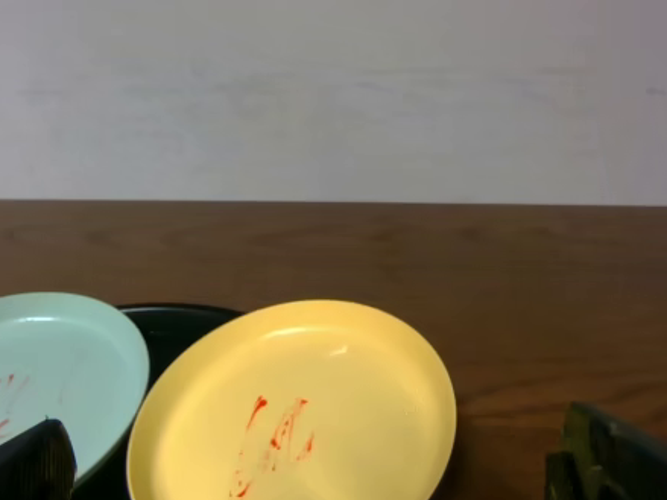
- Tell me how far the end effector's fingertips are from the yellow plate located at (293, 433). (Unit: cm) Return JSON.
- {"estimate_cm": 19.7}
